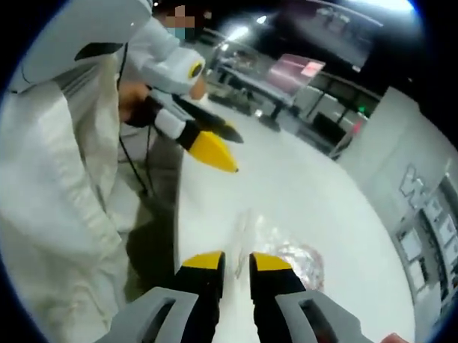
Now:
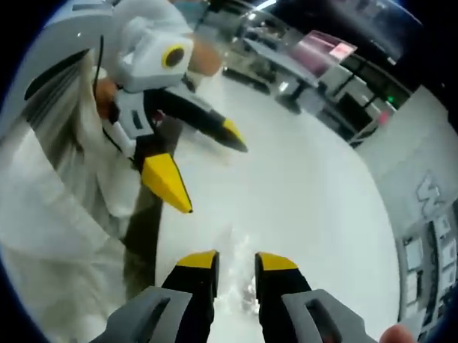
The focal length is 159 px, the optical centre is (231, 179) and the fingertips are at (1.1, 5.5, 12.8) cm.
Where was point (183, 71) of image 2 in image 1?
[192, 86]
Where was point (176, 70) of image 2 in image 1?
[193, 82]
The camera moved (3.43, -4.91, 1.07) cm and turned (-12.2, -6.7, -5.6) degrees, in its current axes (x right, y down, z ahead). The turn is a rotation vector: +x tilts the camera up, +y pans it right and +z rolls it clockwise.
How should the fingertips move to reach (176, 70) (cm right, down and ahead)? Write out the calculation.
Same point in image 1: (193, 82)
Lens distortion: noticeable, but triangulation still works here
With the camera's turn undone = (193, 82) rotated by (12.2, 6.7, 5.6) degrees = (220, 27)
Disparity in x = 220 - 176 = 44 px
Pixels from centre = 220 - 231 = -11 px
Depth = (focal length · move right - pixels from centre · move ahead) / disparity = (159 · 3.43 - (-11) · 1.07) / 44 = (545.37 - (-11.77)) / 44 = 557.14 / 44 = 12.7 cm
Right of the camera ≈ -5.6 cm
Down from the camera ≈ -11.1 cm
Offset = (right, down, depth) - fingertips = (-5.6, -11.1, 12.7) - (1.1, 5.5, 12.8) = (-6.7, -16.6, -0.1) cm
Between the fingers? no
